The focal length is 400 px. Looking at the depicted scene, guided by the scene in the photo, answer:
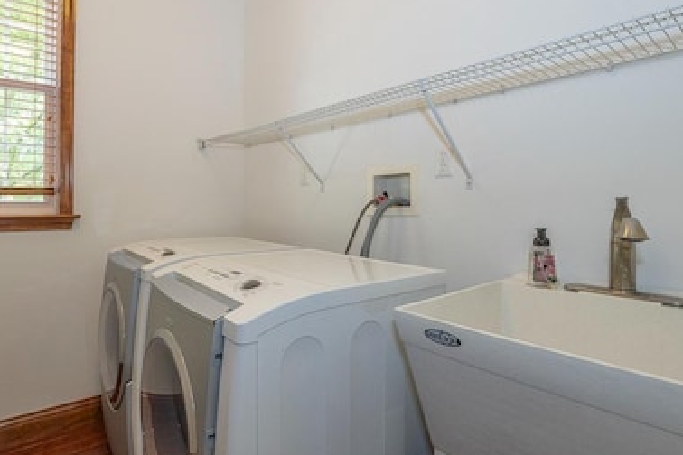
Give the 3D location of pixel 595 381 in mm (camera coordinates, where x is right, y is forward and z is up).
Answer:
(375, 688, -231)

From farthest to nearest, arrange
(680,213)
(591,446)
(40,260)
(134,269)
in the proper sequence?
(40,260) → (134,269) → (680,213) → (591,446)

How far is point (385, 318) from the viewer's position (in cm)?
110

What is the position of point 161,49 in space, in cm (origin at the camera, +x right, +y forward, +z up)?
(-104, 209, 102)

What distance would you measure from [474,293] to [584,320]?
0.25 meters

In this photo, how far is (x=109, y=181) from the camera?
1.93m

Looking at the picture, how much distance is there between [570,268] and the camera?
123 cm

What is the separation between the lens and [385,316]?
1.10m

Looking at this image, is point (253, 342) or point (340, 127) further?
point (340, 127)

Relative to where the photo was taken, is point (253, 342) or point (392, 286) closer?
point (253, 342)

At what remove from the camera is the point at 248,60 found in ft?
7.95

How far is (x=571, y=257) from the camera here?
4.04ft

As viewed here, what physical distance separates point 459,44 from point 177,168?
1601 millimetres

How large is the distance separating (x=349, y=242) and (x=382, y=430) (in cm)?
83

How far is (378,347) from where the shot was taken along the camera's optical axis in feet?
3.55

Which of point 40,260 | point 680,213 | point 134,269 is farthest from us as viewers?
point 40,260

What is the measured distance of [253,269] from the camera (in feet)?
3.99

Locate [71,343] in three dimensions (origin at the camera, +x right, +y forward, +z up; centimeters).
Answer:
(-136, 185, -58)

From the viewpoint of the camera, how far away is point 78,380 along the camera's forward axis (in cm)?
188

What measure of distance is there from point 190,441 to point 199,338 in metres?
0.25

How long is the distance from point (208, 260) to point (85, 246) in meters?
0.98

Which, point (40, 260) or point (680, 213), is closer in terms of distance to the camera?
point (680, 213)

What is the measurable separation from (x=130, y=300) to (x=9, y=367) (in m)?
0.95
